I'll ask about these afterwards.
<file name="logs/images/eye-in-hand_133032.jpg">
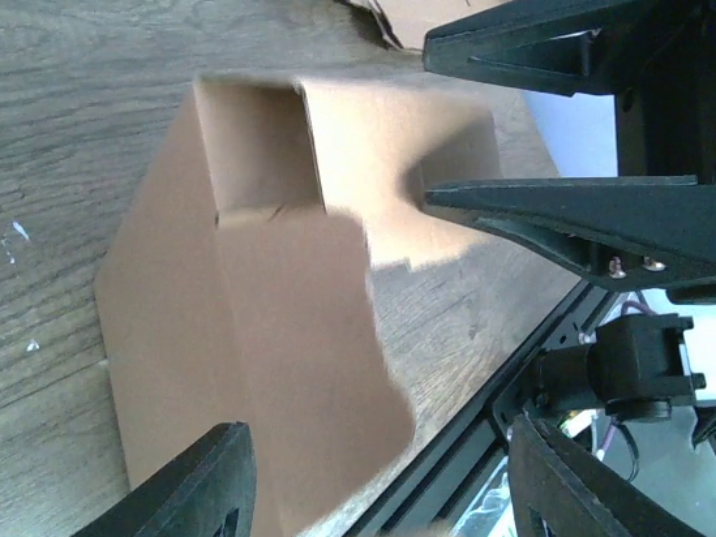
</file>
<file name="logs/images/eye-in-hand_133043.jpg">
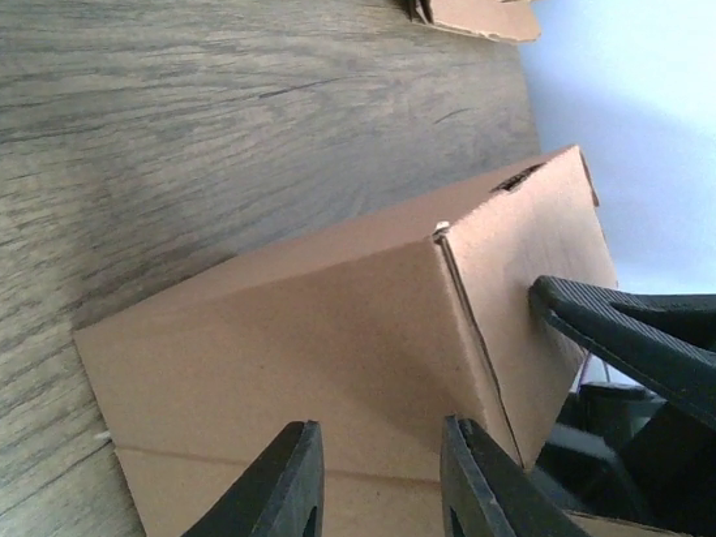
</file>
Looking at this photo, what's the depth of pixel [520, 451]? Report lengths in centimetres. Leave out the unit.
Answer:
10
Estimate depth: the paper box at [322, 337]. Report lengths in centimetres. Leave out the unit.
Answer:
13
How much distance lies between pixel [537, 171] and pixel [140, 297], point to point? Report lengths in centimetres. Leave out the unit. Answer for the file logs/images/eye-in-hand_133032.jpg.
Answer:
56
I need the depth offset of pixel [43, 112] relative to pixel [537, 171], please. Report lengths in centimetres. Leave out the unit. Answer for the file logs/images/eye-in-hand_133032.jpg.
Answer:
-34
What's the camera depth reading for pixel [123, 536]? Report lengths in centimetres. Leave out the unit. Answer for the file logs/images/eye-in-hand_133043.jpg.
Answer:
22
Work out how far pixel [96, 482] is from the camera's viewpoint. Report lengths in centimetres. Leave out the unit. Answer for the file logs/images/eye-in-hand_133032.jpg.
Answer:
27
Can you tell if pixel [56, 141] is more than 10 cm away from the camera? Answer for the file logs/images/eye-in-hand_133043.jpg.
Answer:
Yep.
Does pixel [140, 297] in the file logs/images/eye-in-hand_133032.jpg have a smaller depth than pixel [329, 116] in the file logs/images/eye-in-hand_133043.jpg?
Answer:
Yep.
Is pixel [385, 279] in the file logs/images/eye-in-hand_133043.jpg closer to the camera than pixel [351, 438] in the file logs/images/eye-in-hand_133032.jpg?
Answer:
Yep.
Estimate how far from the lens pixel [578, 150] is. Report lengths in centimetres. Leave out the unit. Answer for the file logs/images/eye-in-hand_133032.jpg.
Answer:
70
